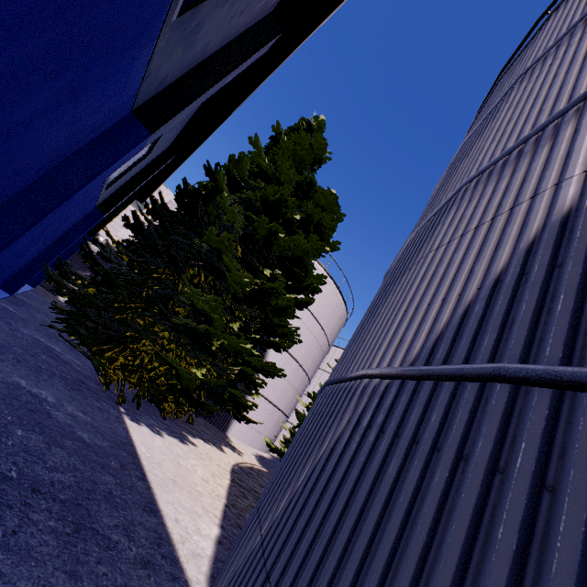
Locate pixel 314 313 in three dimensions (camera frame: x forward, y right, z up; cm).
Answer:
(2034, 143, -137)

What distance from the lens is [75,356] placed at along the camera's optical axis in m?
9.95

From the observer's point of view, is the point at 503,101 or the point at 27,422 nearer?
the point at 27,422

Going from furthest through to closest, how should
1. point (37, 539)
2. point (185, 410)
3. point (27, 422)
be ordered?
point (185, 410) → point (27, 422) → point (37, 539)

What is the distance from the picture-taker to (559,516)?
1096mm

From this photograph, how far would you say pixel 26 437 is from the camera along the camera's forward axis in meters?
3.87

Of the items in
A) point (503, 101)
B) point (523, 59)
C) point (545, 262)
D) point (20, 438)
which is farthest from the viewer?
point (523, 59)

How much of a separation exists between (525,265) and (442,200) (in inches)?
130

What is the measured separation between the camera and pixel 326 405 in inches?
144

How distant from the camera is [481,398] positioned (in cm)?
165

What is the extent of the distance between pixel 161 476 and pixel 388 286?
540 centimetres

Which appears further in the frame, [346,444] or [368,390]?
[368,390]

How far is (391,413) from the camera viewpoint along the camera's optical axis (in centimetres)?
225

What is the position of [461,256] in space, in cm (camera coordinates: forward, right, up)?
(289, 166, 37)

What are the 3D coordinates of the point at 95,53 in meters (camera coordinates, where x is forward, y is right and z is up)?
(3.23, -2.18, 2.64)

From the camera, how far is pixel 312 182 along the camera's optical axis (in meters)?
12.3

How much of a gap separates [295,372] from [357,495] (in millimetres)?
18524

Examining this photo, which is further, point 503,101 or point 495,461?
point 503,101

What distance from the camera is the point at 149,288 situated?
8562 millimetres

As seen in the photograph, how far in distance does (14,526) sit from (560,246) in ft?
15.8

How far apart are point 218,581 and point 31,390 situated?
459cm

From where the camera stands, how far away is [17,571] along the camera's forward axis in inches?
87.3

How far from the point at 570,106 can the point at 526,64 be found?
3.88 m
